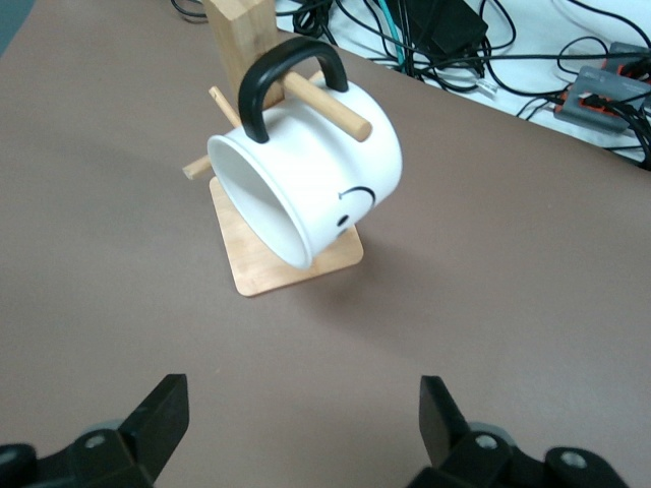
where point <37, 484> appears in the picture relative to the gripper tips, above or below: below
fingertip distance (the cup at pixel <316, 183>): 0.11 m
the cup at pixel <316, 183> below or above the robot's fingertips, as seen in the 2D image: above
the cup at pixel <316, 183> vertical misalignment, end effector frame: 0.09 m up
